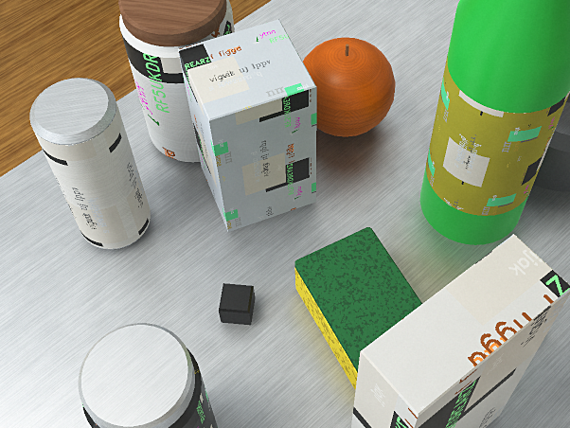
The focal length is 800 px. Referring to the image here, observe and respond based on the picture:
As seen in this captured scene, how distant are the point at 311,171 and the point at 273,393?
0.156m

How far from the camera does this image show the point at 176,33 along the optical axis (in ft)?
1.689

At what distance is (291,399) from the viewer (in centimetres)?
52.8

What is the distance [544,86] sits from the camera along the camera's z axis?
0.441 metres

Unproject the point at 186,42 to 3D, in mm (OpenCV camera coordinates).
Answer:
(-64, -112, 523)

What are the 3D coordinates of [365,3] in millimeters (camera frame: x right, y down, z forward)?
(73, -191, 724)

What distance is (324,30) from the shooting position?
0.707 m

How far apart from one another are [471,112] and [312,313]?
17.6 cm

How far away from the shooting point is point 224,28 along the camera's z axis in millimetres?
539

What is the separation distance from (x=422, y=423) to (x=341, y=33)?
1.410ft

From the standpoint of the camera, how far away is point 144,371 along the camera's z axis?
408mm

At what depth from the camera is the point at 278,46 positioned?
1.698 feet

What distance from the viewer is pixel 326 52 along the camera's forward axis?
1.964ft

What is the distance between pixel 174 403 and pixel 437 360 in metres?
0.134

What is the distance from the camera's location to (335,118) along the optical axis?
0.599m

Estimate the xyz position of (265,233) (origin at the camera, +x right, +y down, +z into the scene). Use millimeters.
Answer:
(-14, 14, 596)

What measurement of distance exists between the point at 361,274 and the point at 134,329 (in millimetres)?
172
